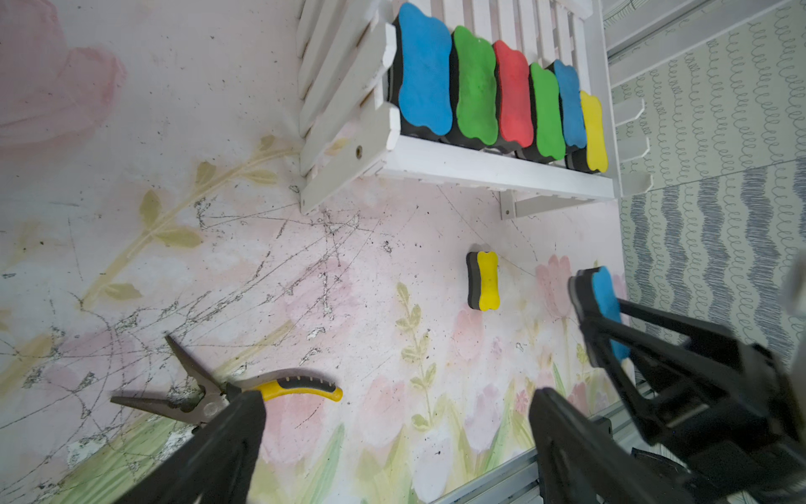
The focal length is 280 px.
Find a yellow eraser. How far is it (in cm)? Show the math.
Location: (487, 282)
Edge pixels: (481, 251), (484, 310)
Apparent size = √((484 - 481)² + (310 - 251)²) = 59 px
True size ≈ 7.0 cm
Depth = focal length × true size / apparent size = 280 × 7.0 / 59 = 33.2 cm
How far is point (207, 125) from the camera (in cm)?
23.7
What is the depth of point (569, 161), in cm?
26.5
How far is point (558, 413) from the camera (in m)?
0.08
